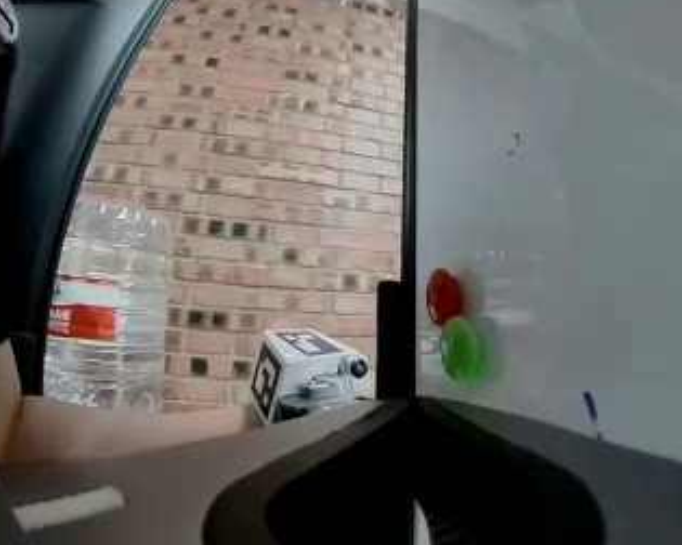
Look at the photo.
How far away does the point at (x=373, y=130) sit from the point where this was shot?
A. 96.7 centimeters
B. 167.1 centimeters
A
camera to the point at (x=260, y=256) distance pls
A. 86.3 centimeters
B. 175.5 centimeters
A
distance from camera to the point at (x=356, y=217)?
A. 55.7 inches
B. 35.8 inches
B
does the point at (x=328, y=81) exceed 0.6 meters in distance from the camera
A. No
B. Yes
B
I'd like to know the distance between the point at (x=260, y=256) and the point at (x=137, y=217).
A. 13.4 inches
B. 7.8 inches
A
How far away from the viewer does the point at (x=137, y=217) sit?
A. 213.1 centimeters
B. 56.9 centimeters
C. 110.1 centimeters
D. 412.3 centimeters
B
